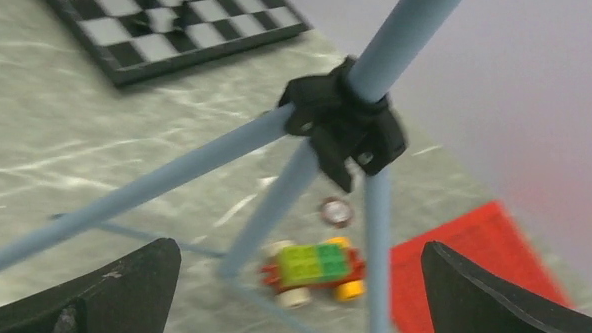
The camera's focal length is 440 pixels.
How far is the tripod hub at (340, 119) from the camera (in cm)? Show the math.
Actual size ≈ 5.6 cm
Edges: (305, 76), (381, 169)
Size in pixels = √((381 - 305)² + (169 - 76)²) = 120 px
Depth = focal length × actual size / size in pixels = 440 × 5.6 / 120 = 20.5 cm
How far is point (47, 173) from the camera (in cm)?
37.8
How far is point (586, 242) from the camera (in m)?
0.62
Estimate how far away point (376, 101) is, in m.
0.20
